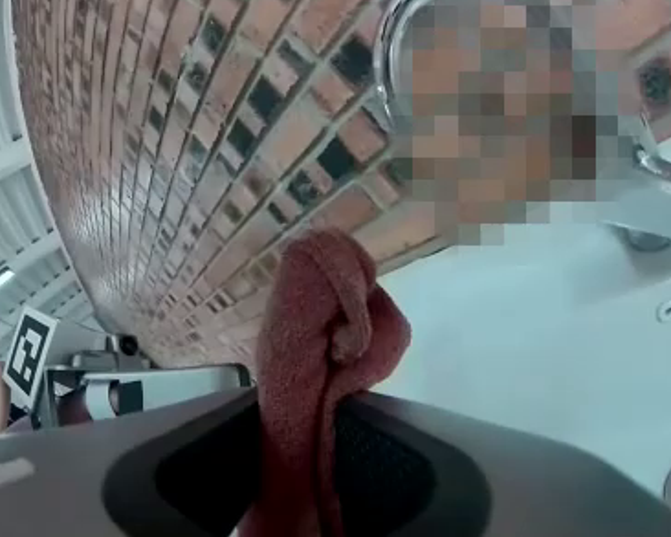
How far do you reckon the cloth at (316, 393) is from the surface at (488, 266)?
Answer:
About 0.269 m
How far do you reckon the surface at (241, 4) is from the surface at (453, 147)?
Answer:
About 0.303 m
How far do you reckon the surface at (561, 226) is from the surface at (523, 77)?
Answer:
About 0.144 m
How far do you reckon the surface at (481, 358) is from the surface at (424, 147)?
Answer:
About 0.223 m
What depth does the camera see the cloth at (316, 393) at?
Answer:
About 0.094 m
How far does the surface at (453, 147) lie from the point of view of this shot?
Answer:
About 0.261 m
